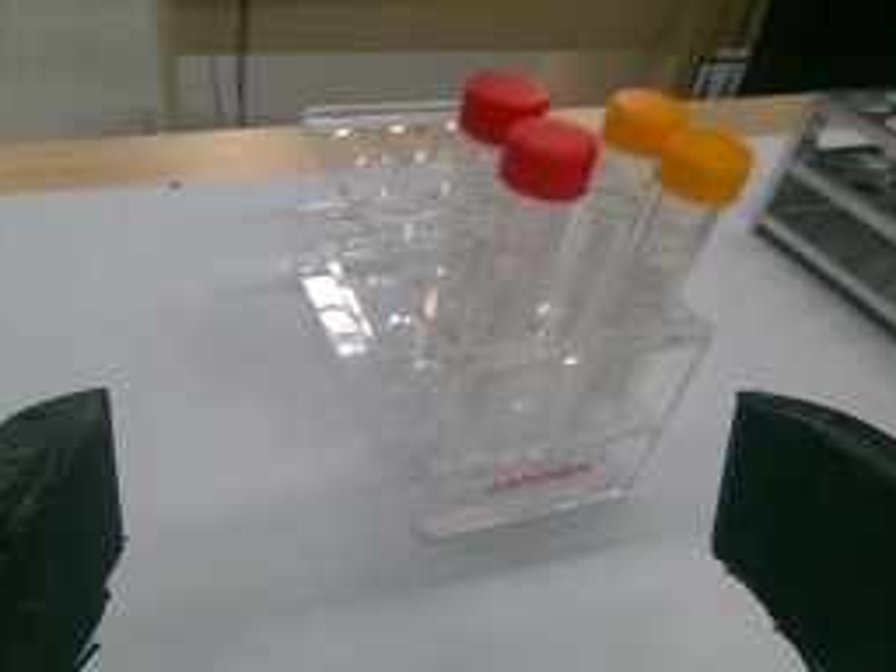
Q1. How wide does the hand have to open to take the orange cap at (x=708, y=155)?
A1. 1.9 centimeters

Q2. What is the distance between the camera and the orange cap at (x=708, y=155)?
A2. 18.1 centimeters

